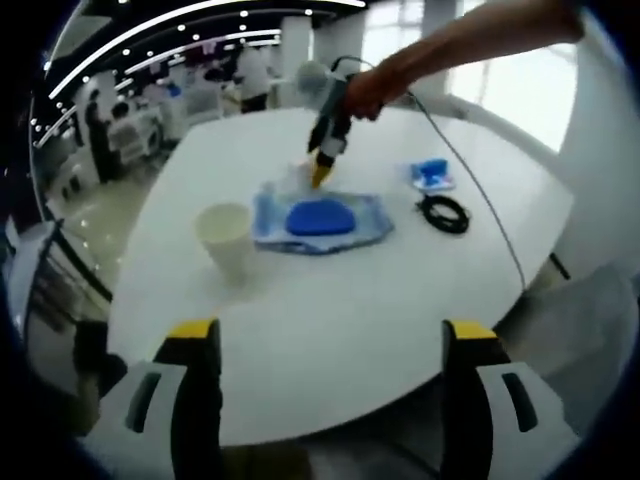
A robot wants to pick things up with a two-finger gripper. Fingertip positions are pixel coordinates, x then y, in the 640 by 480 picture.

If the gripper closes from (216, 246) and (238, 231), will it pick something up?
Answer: No

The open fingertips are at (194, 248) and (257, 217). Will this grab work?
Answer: Yes

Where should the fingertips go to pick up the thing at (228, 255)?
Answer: [[197, 255], [262, 226]]

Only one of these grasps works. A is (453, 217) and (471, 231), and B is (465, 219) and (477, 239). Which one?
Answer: A

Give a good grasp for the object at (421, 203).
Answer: [[419, 220], [443, 213]]

